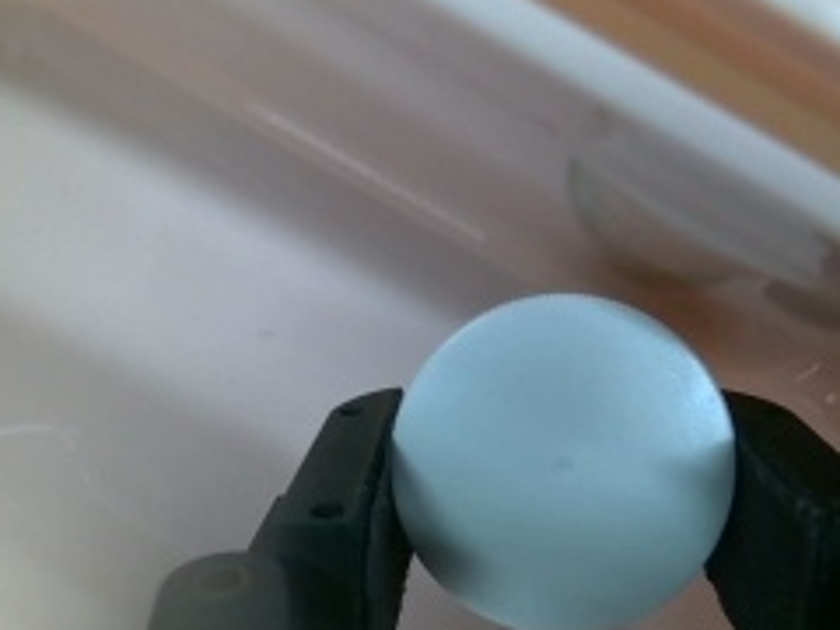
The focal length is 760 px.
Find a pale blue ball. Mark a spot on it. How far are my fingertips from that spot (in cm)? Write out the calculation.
Where the fingertips would meet: at (545, 449), depth ≈ 11.2 cm
Pale blue ball: at (558, 463), depth ≈ 8.6 cm
Ahead = object depth - fingertip depth = 8.6 - 11.2 = -2.6 cm
Right of the fingertips ≈ -0.1 cm
Down from the fingertips ≈ 0.0 cm
Total distance = √(ahead² + right² + down²) = √((-2.6)² + (-0.1)² + 0.0²) = 2.6 cm
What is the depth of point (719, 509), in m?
0.085
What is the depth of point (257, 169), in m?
0.171
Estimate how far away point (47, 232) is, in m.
0.174
